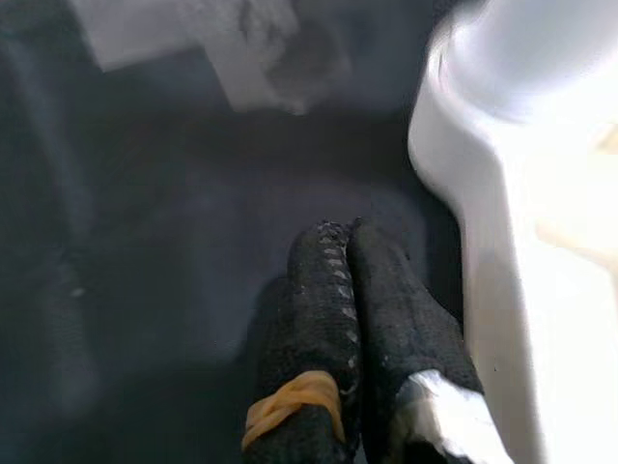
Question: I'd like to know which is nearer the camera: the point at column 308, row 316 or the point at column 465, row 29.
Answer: The point at column 308, row 316

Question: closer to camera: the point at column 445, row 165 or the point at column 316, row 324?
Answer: The point at column 316, row 324

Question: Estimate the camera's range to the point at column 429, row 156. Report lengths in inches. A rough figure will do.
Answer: 5 inches

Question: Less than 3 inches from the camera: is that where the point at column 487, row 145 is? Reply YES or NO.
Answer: NO

